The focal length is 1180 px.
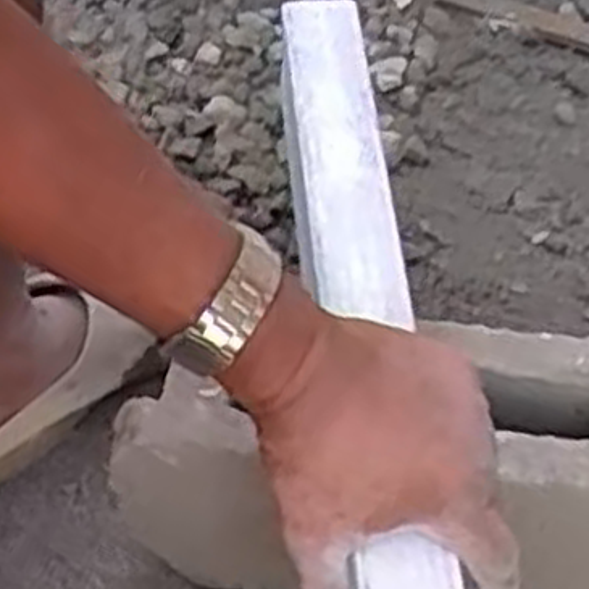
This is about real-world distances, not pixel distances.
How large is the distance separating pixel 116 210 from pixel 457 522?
183 mm

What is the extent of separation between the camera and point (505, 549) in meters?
0.487

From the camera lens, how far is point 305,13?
668 millimetres

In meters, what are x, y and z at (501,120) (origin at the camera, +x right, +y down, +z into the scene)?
(0.170, -0.145, 0.995)

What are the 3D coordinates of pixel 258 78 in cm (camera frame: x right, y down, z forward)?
(-3.1, -18.5, 100.3)

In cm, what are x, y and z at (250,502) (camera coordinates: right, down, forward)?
(-2.4, 11.1, 63.7)

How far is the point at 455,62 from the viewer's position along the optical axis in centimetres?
102.1

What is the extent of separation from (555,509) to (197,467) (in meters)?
0.179

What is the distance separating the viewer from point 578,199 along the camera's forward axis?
934 millimetres

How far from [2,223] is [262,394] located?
12.6 cm

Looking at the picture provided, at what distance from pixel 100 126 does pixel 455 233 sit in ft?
1.776

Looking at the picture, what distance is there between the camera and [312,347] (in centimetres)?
47.7

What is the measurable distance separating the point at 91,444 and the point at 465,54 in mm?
474

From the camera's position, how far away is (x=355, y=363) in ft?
1.588

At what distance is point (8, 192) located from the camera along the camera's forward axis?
0.396 m

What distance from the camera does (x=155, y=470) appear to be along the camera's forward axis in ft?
2.041

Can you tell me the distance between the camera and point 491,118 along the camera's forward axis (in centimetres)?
99.2
